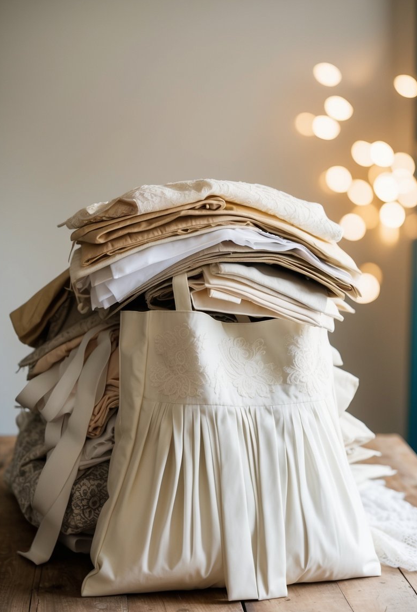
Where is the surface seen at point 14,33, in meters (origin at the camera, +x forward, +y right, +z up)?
(2.56, -0.79, 1.11)

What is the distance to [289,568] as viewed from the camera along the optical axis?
123 centimetres

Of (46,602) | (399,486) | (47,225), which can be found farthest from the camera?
(47,225)

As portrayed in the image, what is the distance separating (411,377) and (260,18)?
1.64 m

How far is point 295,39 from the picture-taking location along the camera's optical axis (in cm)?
264

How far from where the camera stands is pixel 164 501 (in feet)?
3.99

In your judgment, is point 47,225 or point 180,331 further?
point 47,225

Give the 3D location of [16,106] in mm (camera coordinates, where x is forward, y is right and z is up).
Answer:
(2582, -792, 823)

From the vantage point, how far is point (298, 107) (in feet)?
8.75

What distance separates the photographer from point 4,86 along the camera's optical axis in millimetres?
2575

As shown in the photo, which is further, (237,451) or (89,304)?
(89,304)

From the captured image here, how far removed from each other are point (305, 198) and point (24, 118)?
1.23 meters

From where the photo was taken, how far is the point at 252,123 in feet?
8.73

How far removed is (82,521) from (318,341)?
65 centimetres

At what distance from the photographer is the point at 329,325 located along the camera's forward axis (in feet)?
4.45

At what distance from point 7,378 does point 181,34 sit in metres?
1.63

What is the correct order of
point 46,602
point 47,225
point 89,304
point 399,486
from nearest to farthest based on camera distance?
point 46,602 → point 89,304 → point 399,486 → point 47,225

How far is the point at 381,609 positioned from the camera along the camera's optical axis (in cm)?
117

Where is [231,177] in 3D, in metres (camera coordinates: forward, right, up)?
(2.66, 0.10, 0.55)

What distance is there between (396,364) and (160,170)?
1319mm

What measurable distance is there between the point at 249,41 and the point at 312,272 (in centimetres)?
167

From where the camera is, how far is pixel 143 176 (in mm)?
2645

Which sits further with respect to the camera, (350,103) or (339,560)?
(350,103)
